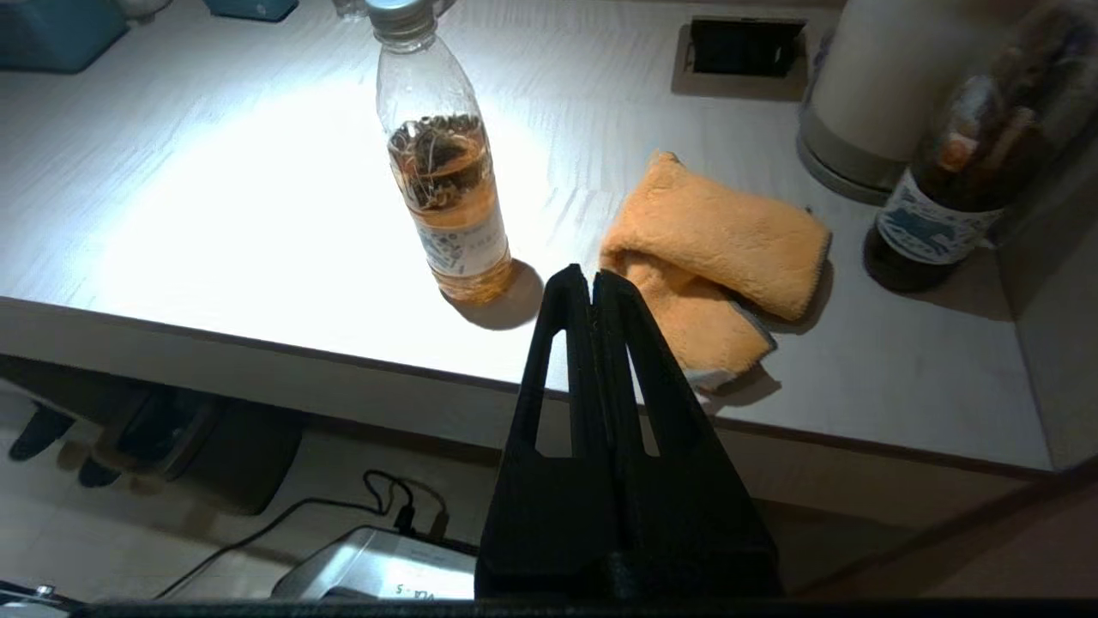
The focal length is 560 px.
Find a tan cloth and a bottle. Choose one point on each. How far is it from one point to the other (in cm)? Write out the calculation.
Tan cloth: at (699, 239), depth ≈ 38.8 cm
Bottle: at (429, 112), depth ≈ 31.1 cm
Offset in the image plane ≈ 18.3 cm
Depth offset = 38.8 - 31.1 = 7.7 cm
Straight-line distance = √(offset in the image plane² + depth offset²) = √(18.3² + 7.7²) = 19.9 cm
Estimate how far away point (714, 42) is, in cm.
58.2
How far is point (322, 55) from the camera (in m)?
0.670
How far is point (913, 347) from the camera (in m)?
0.390
